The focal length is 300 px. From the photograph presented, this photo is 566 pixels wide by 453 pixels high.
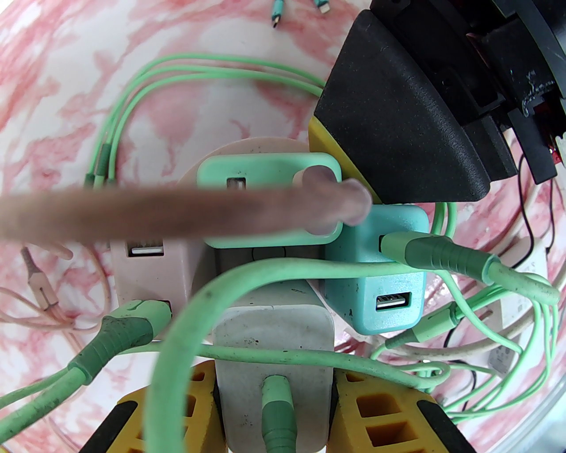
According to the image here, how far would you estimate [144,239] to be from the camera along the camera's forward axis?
7.8 cm

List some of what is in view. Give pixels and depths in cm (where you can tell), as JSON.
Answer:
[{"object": "socket", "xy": [252, 148]}, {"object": "mint charger", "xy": [265, 177], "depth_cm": 8.1}, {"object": "plug", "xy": [274, 327], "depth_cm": 7.1}, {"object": "teal charger", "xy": [376, 283], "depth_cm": 8.9}, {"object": "pink charger", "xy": [146, 270], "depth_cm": 8.0}, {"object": "blurred pinkish cable", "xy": [133, 212]}]

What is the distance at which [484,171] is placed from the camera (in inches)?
2.68

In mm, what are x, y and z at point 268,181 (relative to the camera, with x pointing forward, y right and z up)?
(81, -2, 13)

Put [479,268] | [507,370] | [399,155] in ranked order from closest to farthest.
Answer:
[479,268] < [399,155] < [507,370]

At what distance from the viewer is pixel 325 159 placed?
85mm

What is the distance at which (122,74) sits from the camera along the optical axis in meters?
0.146

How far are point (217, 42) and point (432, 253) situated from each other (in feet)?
0.520

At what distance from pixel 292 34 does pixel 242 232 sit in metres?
0.136

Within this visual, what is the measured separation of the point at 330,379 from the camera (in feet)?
0.232

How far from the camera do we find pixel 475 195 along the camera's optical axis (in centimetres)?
7.0

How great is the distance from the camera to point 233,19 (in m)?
0.147

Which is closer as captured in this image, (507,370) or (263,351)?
(263,351)

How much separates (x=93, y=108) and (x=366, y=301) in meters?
0.180

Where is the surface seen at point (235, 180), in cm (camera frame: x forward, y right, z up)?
(8.1, -1.1, 1.3)

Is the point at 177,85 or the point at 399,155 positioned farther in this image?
the point at 177,85

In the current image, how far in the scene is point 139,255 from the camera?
8.0cm
